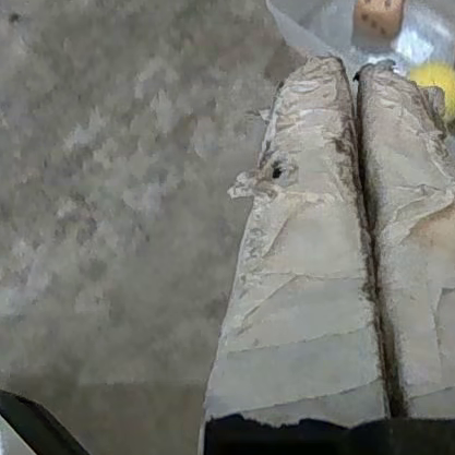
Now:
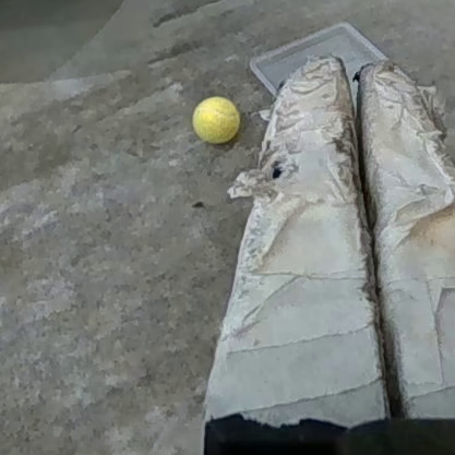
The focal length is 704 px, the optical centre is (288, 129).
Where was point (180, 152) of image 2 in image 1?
out of view
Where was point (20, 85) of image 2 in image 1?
out of view
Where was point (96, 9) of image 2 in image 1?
out of view
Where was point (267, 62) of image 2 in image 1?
out of view
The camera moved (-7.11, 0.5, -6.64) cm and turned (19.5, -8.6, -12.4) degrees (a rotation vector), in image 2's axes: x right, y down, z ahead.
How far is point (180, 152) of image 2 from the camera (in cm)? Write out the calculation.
Match in image 1: out of view, so can't triangulate
Depth by eye ≈ 99.4 cm
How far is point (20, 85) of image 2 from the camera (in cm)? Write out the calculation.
Match in image 1: out of view, so can't triangulate
Depth by eye ≈ 112.4 cm
